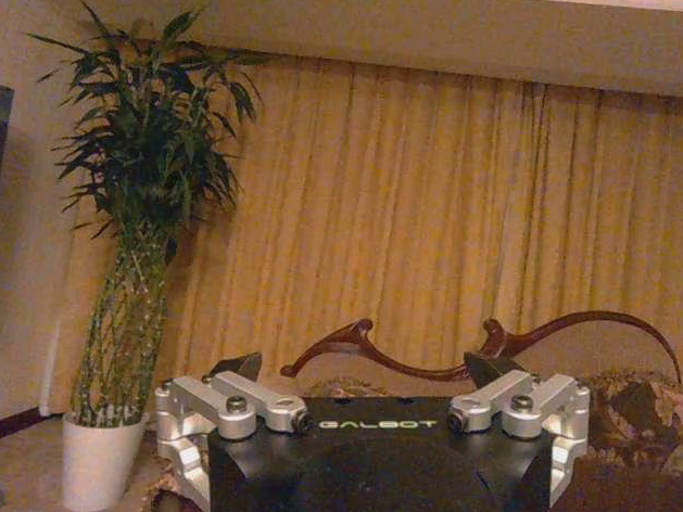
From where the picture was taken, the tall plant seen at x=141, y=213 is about 1810 mm away.
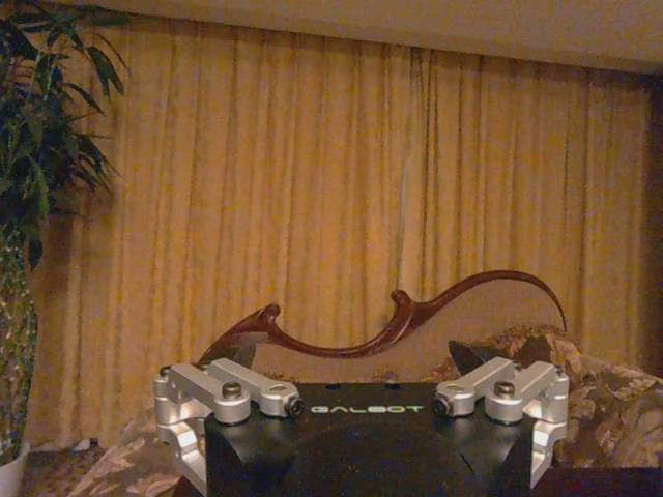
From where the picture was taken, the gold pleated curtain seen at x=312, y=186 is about 2268 mm away.
